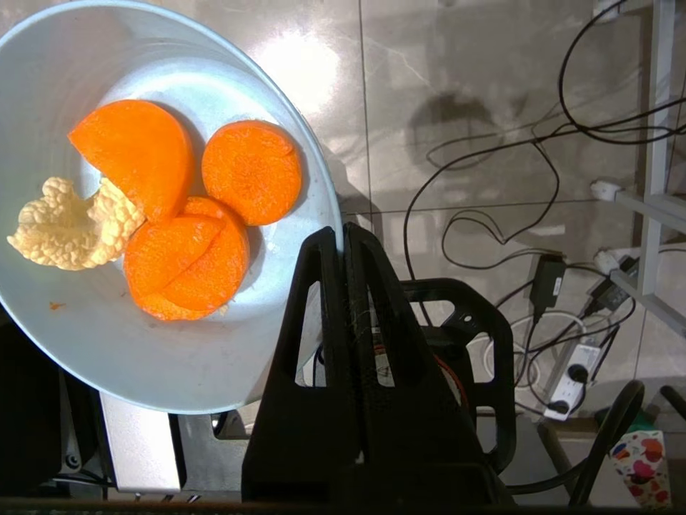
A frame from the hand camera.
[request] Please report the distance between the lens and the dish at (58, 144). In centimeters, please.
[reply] 14.1
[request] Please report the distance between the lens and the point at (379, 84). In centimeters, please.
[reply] 95.8
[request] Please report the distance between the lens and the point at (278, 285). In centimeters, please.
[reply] 16.6
